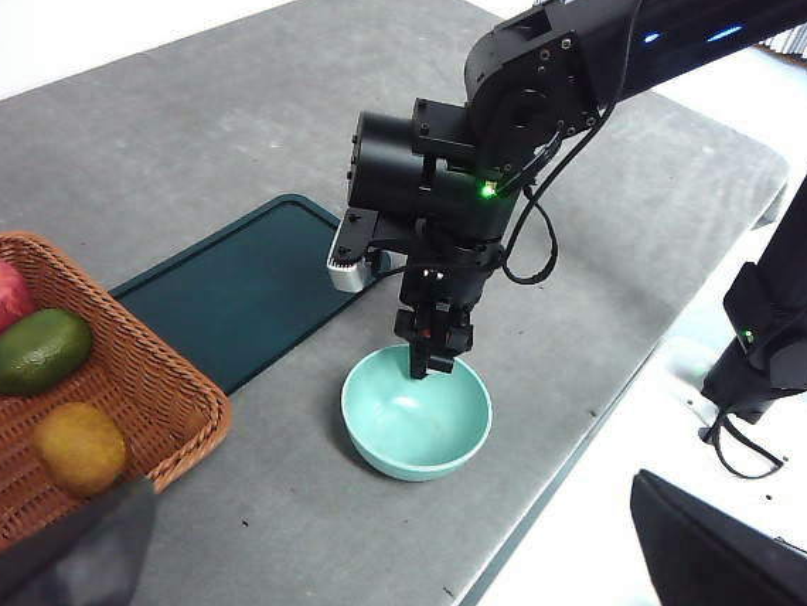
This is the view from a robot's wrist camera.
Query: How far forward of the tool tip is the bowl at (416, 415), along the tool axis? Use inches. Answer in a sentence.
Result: That'd be 15.5 inches.
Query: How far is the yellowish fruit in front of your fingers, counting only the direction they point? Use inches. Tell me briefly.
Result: 11.4 inches along the approach axis.
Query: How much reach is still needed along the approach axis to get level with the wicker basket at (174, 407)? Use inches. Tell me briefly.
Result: About 13.7 inches, forward only.
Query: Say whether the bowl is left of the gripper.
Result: no
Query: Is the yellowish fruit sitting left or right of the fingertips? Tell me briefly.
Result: Easy: left.
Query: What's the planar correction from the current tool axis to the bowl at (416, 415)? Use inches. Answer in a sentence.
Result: To center the bowl at (416, 415) on the tool axis, the gripper moves 0.7 inches to the right and 7.4 inches down.
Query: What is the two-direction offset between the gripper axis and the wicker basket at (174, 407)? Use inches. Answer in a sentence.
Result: Go 6.8 inches to the left and 6.2 inches down.
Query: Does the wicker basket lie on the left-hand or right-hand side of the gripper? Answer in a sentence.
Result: The answer is left.
